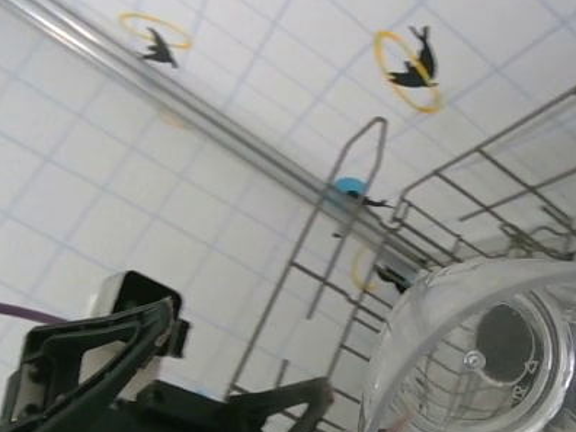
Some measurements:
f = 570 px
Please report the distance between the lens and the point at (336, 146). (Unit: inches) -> 29.7 in
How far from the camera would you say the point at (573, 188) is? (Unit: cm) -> 57.4 cm
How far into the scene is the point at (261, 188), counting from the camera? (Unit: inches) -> 34.0 in
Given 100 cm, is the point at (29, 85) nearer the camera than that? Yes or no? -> Yes
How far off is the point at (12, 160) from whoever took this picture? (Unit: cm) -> 76.7 cm
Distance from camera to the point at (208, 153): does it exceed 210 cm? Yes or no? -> No
